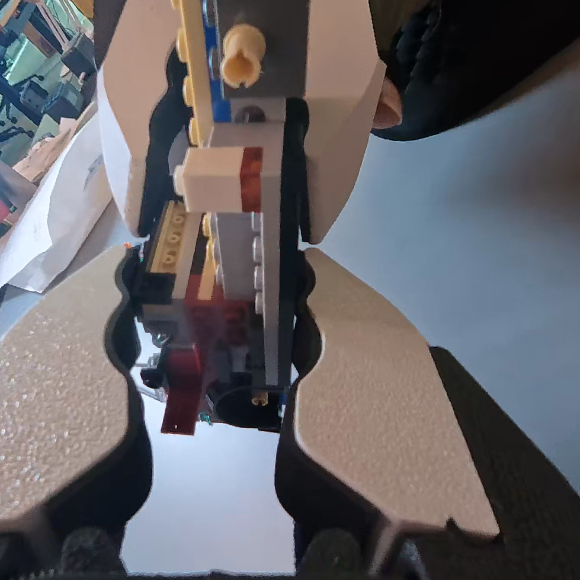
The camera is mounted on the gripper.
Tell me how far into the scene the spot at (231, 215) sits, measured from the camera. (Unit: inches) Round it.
approximately 4 in
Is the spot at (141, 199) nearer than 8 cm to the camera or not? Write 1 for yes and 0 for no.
0
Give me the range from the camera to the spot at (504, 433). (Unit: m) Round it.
approximately 0.08 m
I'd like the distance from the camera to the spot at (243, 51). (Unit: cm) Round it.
approximately 8 cm
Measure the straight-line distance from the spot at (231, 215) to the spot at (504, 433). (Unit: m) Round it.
approximately 0.06 m
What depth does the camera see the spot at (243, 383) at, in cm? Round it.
approximately 12 cm
